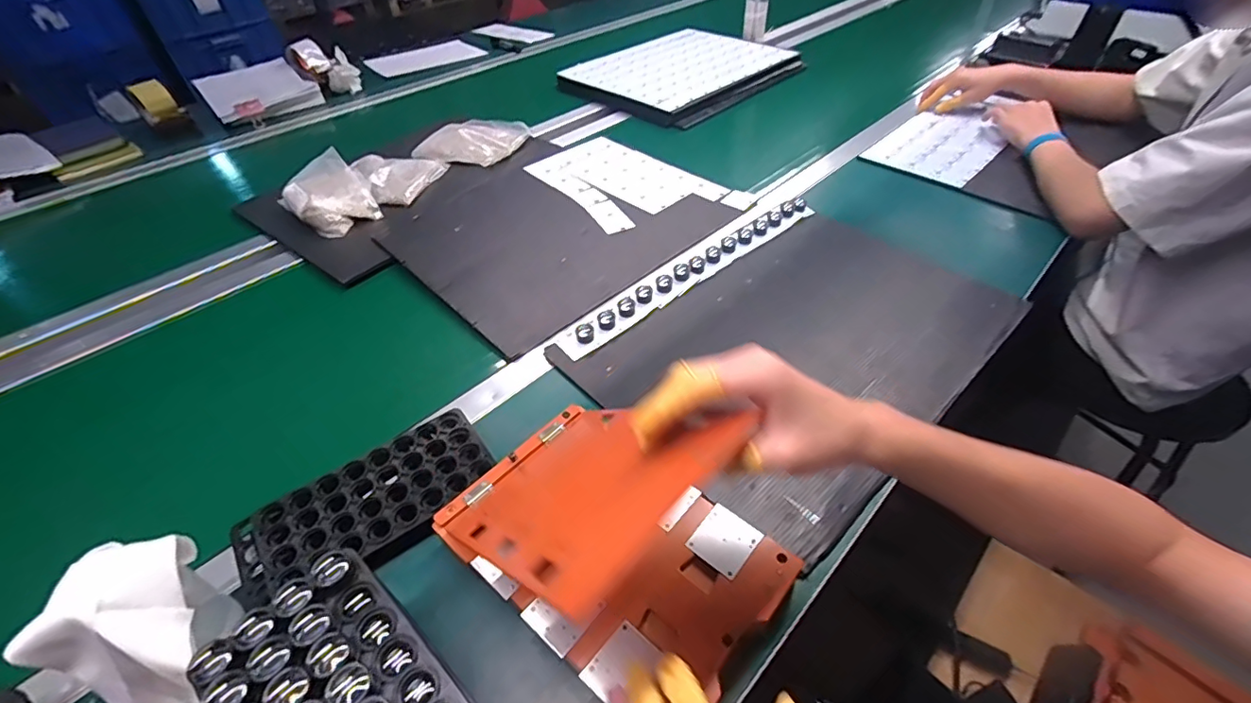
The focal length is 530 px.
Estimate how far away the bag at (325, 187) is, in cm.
84.9
